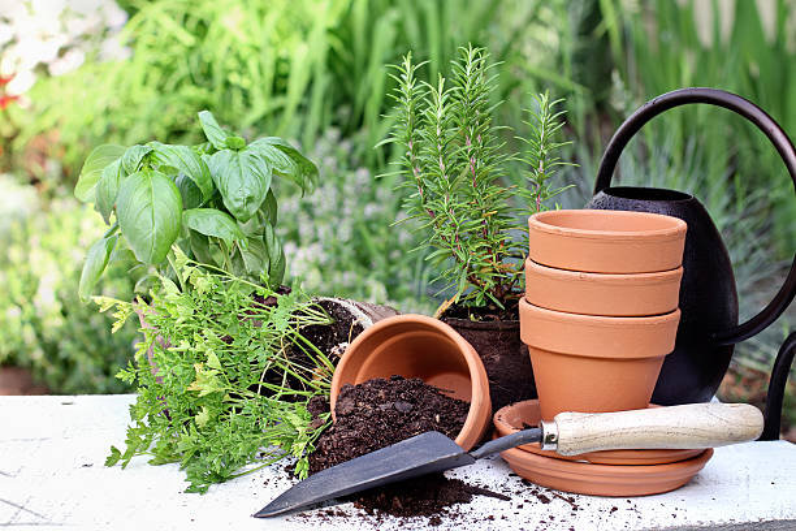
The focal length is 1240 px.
depth at the round clay saucer at pixel (605,474) = 72.0 cm
the round clay saucer at pixel (605,474) span = 11.2 cm
more distant: the garden trowel at pixel (550,439) or the rosemary sprig at pixel (470,176) = the rosemary sprig
the rosemary sprig at pixel (470,176) estimated length = 16.7 cm
